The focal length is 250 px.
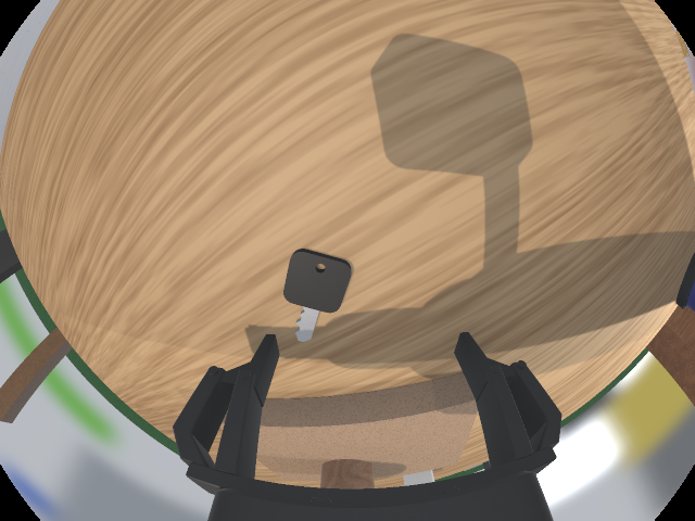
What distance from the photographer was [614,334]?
0.427ft

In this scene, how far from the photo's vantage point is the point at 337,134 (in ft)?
0.27

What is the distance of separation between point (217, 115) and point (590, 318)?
0.25m

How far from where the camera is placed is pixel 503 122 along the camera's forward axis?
0.248 ft

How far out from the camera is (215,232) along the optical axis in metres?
0.10

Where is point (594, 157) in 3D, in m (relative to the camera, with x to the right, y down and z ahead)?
(0.127, -0.053, 0.076)

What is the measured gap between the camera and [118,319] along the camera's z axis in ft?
0.40

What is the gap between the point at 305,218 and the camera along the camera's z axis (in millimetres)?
94

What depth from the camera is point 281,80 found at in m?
0.07

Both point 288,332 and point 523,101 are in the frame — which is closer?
point 523,101

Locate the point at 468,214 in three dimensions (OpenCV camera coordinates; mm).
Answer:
(49, -19, 92)

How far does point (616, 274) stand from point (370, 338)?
18.2 centimetres

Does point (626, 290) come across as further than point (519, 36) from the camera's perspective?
Yes

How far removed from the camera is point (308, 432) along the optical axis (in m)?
0.12

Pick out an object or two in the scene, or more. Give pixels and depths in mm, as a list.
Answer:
- box [369,429]: 118 mm
- key [315,287]: 102 mm

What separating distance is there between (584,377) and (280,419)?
0.28m

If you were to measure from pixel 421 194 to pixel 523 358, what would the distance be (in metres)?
0.13
